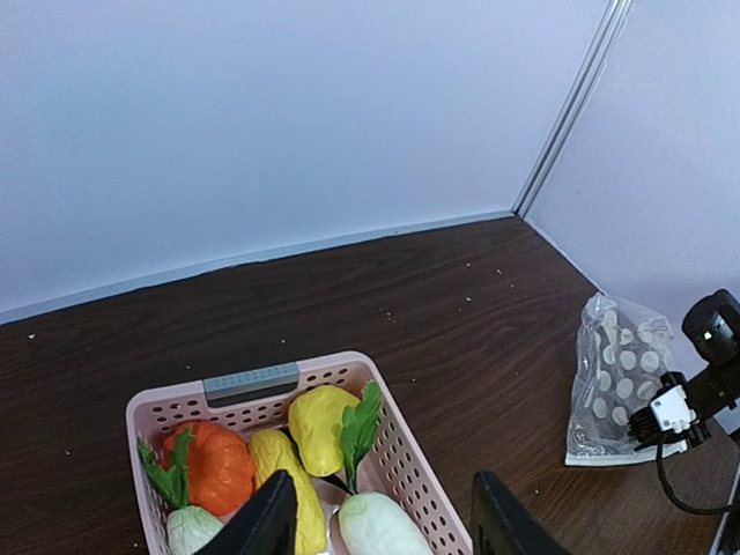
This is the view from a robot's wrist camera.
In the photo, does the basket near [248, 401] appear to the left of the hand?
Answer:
Yes.
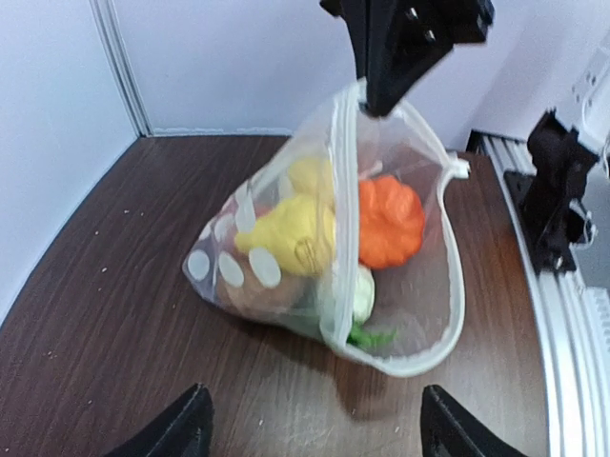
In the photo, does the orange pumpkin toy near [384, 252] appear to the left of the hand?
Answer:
No.
